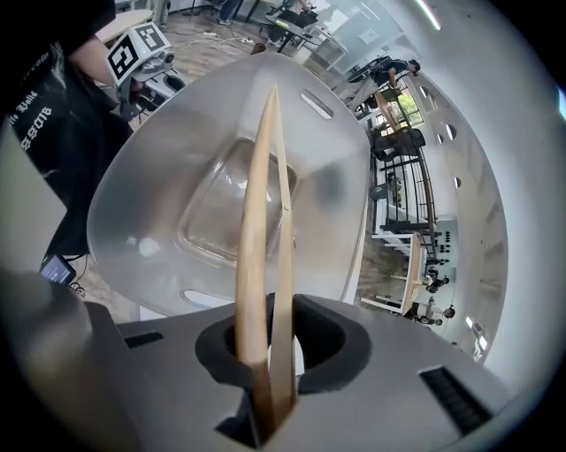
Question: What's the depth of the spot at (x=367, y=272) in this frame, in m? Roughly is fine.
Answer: 2.13 m

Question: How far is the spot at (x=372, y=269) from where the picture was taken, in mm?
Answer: 2217 mm

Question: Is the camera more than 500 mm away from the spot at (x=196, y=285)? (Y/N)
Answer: N

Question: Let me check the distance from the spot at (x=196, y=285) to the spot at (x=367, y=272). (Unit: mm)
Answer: 2606 mm

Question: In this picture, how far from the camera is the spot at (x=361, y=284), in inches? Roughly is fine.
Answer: 80 in

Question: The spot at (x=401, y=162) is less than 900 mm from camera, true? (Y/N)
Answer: N

